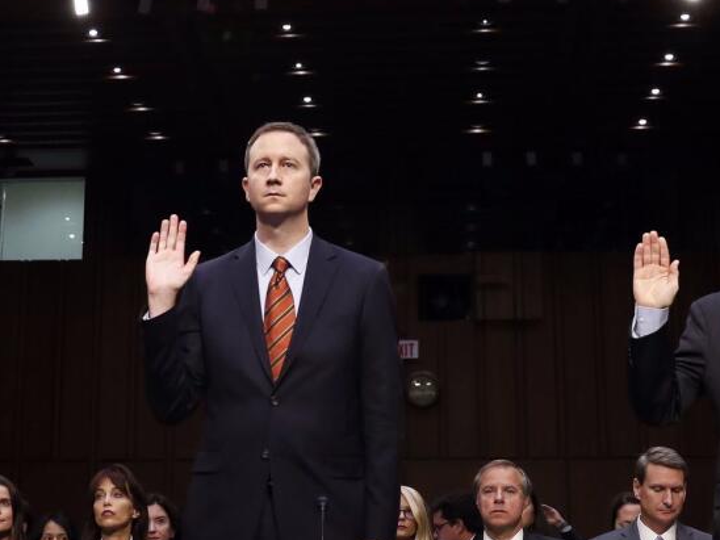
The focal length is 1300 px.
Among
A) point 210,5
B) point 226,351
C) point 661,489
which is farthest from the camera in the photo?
point 210,5

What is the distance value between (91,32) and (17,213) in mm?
3657

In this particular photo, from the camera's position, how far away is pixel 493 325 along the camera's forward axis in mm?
12267

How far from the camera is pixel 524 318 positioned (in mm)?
12185

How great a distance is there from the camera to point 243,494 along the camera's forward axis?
2.32m

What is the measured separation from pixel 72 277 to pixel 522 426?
14.8 ft

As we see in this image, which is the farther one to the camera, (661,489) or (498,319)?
(498,319)

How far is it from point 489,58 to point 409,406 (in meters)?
3.56

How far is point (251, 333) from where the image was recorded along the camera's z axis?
97.2 inches

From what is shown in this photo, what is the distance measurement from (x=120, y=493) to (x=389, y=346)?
2.93m

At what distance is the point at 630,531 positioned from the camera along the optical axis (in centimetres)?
482

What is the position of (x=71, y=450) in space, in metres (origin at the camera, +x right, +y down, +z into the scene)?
(-2.70, 1.69, 12.02)

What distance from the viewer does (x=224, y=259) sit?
2639 millimetres

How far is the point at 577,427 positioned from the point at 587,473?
0.43 m

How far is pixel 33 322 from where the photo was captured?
12345 mm

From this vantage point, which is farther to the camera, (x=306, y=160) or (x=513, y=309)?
(x=513, y=309)

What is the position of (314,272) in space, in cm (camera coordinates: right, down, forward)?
(-9, 1, 255)

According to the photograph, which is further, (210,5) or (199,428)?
(199,428)

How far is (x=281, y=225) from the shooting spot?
2574 millimetres

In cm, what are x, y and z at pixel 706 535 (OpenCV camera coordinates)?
(129, 99, 491)

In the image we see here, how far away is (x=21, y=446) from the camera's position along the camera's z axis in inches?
473

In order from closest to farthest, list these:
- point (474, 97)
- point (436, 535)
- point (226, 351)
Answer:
point (226, 351), point (436, 535), point (474, 97)

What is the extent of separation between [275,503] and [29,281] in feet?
34.8
